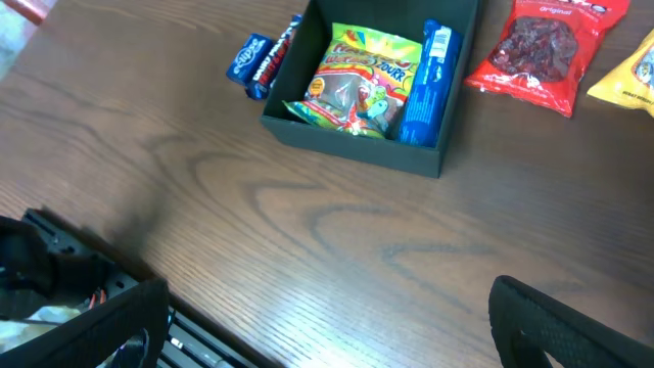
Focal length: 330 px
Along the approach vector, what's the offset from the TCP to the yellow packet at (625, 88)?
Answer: 264 millimetres
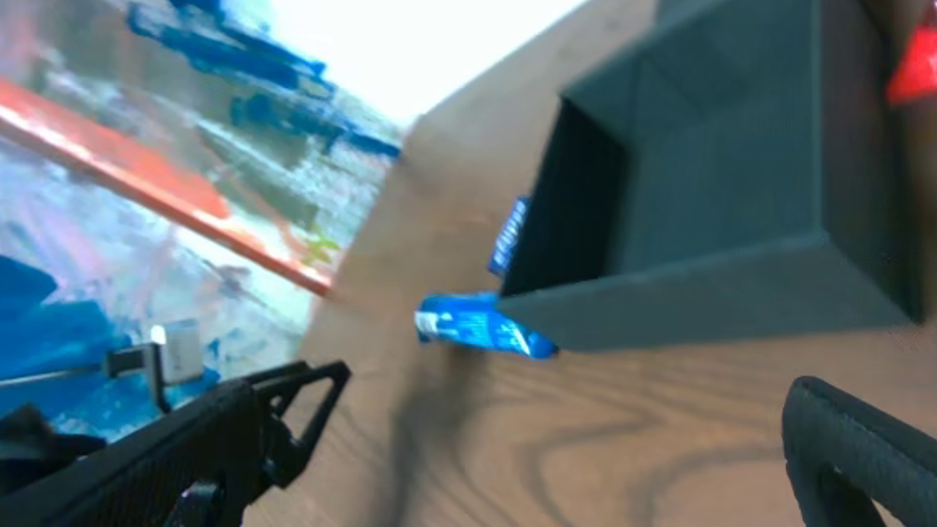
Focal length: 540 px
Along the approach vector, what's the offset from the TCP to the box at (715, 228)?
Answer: 227 millimetres
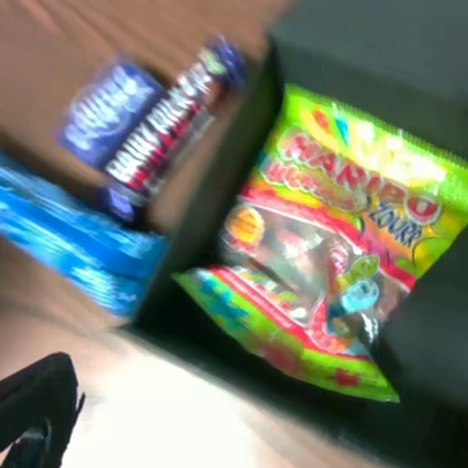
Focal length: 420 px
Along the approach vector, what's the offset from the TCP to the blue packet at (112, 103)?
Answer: 243 millimetres
